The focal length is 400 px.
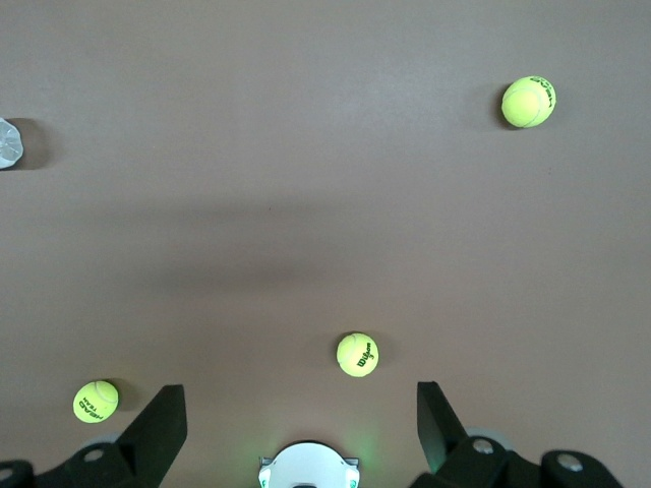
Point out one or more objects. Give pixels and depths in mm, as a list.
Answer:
- can (8, 142): 572 mm

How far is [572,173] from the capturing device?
59.4 cm

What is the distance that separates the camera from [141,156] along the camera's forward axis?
1.978 feet

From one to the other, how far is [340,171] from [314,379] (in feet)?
1.203

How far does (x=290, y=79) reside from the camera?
57.0cm

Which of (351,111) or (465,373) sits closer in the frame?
(351,111)

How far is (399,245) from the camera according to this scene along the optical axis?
630mm

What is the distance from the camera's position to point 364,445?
28.80 inches

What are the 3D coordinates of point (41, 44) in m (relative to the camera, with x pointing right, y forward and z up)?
(-0.415, 0.565, 0.292)

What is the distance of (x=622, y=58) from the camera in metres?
0.551

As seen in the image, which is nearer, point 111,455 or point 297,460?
point 111,455

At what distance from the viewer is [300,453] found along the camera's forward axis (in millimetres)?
709

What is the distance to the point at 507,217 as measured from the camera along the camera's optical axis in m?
0.614

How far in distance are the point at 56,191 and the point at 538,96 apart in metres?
0.726

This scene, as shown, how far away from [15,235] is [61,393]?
30.1 cm

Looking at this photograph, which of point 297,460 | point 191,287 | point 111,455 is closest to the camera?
point 111,455

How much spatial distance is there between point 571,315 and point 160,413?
70.1cm

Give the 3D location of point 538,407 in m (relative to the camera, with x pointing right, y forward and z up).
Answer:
(0.378, 0.701, -0.291)
